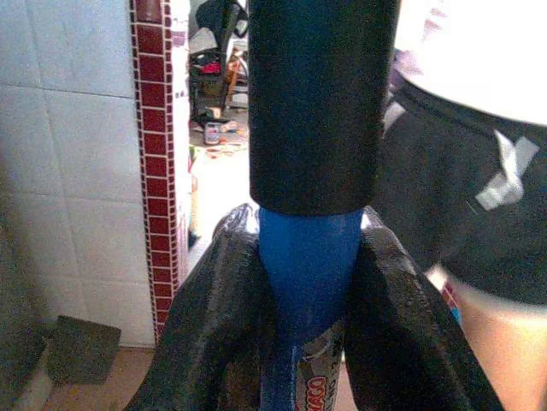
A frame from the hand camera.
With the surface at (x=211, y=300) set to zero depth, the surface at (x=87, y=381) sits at 89 cm.
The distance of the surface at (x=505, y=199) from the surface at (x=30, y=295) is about 102 cm.
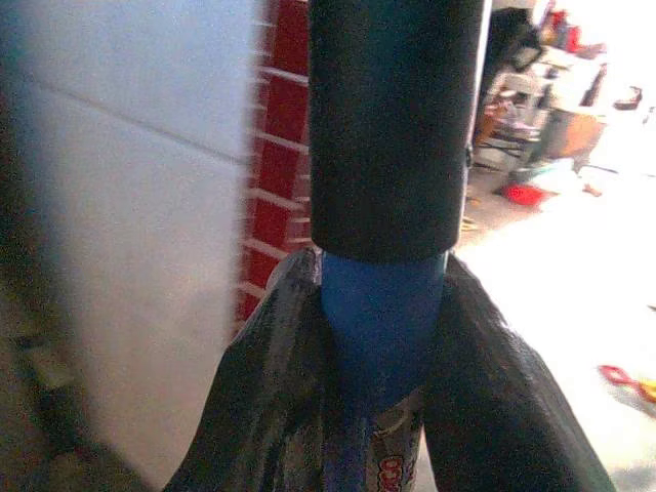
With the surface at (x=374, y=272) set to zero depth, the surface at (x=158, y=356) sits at 47 cm.
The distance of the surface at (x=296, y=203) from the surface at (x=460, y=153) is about 27 cm.
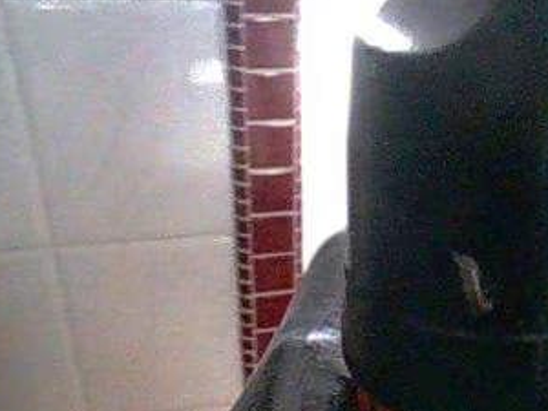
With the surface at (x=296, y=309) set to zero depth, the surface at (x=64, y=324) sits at 79 cm.
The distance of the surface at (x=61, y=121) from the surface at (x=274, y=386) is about 72 cm.
